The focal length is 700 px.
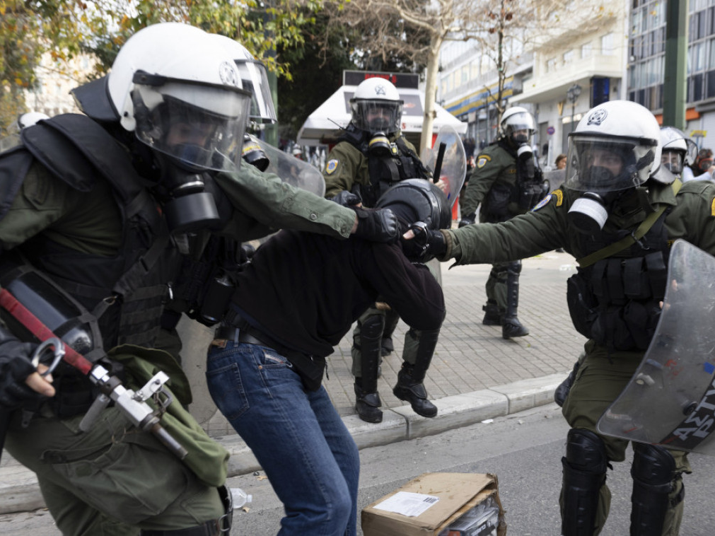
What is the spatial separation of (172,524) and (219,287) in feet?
2.28

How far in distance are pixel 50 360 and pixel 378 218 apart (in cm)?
100

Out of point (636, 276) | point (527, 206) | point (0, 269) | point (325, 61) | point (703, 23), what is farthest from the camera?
point (703, 23)

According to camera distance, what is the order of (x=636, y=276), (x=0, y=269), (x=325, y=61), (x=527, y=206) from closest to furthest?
(x=0, y=269) → (x=636, y=276) → (x=527, y=206) → (x=325, y=61)

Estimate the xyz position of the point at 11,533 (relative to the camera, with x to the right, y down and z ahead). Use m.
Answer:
(-1.55, 1.19, 3.12)

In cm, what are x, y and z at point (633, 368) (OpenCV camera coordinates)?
(109, 40, 276)

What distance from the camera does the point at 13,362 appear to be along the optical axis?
149 centimetres

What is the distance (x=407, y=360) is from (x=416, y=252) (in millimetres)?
1933

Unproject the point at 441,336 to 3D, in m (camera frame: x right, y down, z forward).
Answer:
(0.79, 0.64, 6.54)

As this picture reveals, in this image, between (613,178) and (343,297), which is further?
(613,178)

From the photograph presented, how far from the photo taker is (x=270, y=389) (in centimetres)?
209

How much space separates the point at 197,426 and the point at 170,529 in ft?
0.95

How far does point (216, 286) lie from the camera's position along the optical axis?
2.15 metres

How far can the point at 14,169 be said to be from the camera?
164 centimetres

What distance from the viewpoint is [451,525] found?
244 centimetres

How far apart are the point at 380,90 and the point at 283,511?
282 centimetres

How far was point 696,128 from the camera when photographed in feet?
102

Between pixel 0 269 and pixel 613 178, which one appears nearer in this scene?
pixel 0 269

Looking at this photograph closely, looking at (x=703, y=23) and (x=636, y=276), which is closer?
(x=636, y=276)

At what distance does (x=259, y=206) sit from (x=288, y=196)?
9 centimetres

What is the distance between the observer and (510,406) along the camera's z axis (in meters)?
4.79

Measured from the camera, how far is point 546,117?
43494 millimetres

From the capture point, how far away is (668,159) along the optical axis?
5651 millimetres
